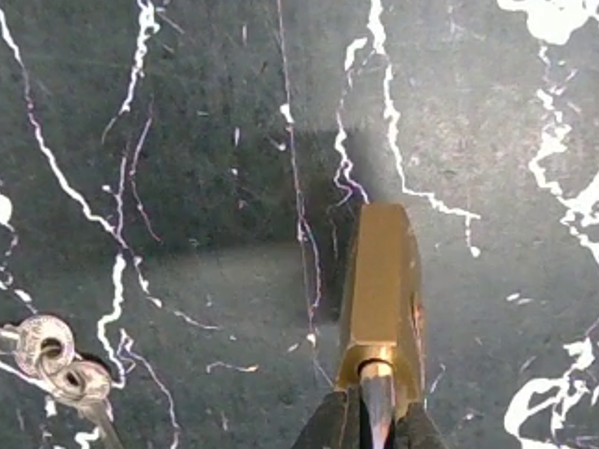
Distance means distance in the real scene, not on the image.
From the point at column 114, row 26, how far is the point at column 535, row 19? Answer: They're about 9.2 cm apart.
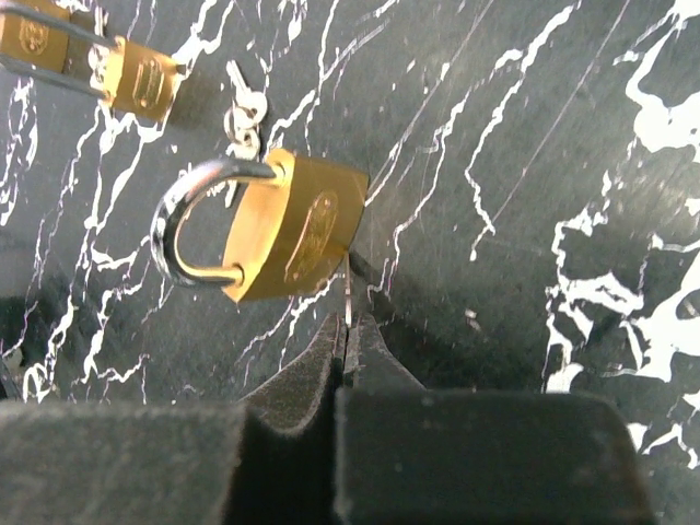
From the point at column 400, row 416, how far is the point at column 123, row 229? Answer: They're about 25.0 cm apart.
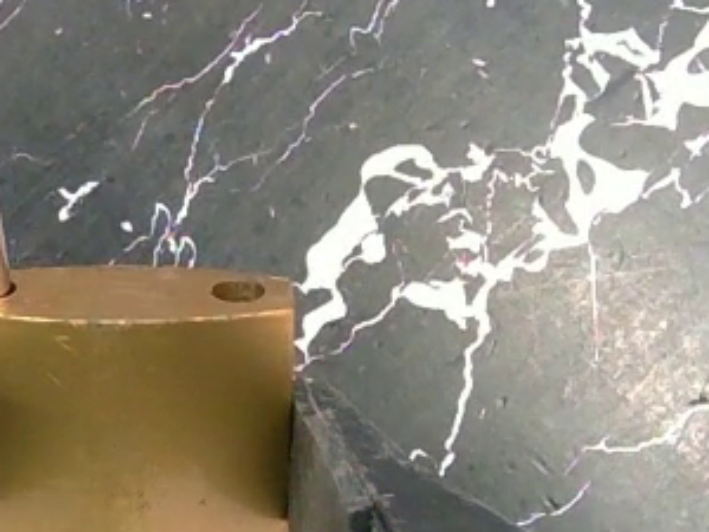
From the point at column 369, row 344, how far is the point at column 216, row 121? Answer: They're about 8.0 cm apart.
